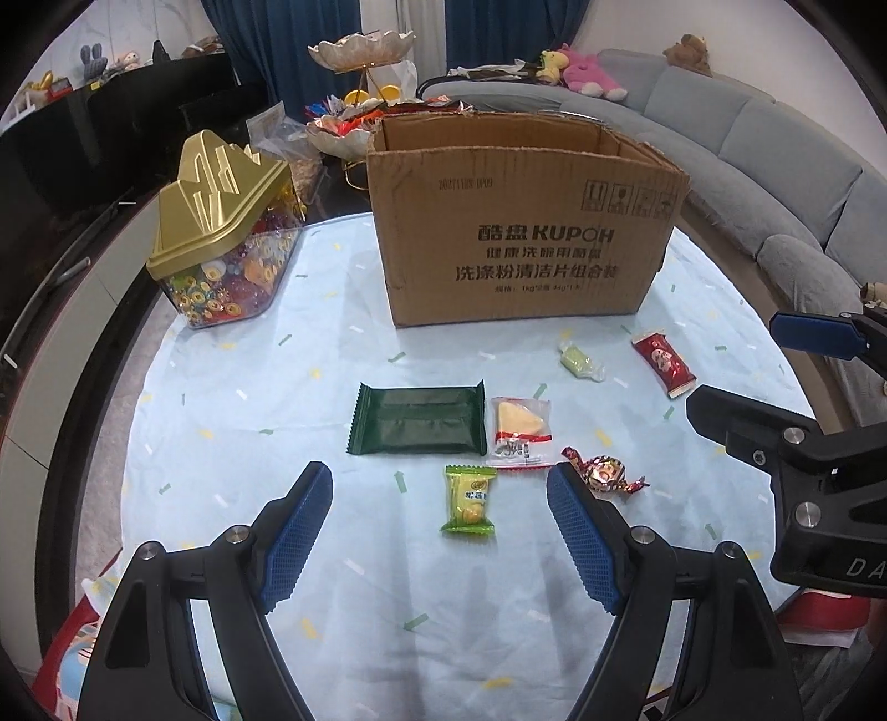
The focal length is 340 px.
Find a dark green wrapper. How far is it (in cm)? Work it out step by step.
Position in the image: (417, 417)
Edges: (352, 419), (484, 419)
Size in pixels = 484 − 352 = 132 px
Actual size ≈ 9.1 cm
Depth = focal length × actual size ÷ size in pixels = 340 × 9.1 ÷ 132 = 23.4 cm
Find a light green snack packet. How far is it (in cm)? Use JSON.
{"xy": [469, 499], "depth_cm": 18.7}
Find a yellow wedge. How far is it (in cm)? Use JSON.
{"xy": [520, 426], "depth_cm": 21.9}
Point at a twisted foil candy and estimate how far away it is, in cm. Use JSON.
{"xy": [605, 473], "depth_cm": 18.9}
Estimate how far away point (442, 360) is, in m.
0.265
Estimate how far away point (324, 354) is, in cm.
27.5
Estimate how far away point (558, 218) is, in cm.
20.4
